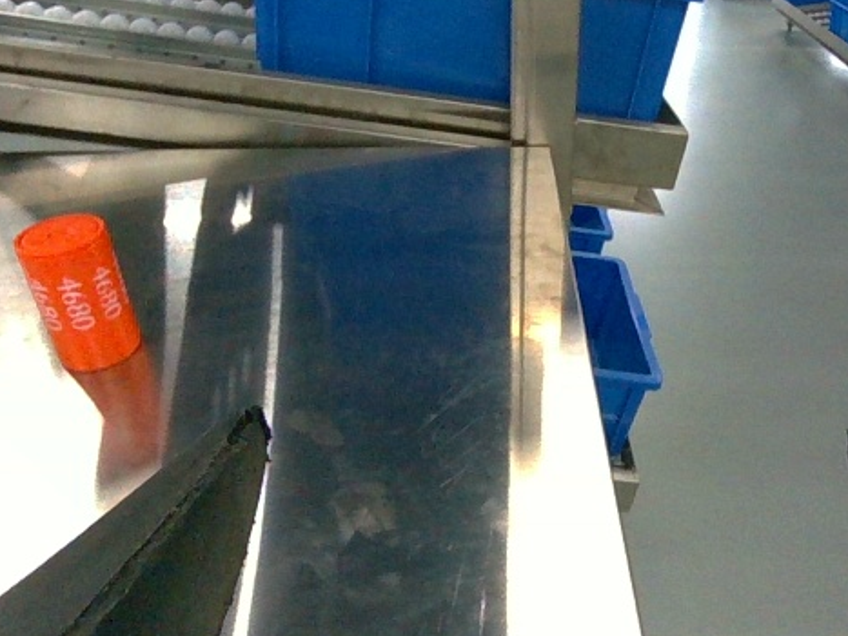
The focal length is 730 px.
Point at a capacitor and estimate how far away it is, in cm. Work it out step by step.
Position in the image: (78, 293)
Endpoints: (53, 216), (105, 371)
Size in the image = √((105 - 53)² + (371 - 216)²) = 163 px
Real size ≈ 9.5 cm
Distance from the camera = focal length · real size / size in the image = 730 · 9.5 / 163 = 42.5 cm
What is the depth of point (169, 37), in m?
0.93
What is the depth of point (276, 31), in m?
0.78
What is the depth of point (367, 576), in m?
0.31
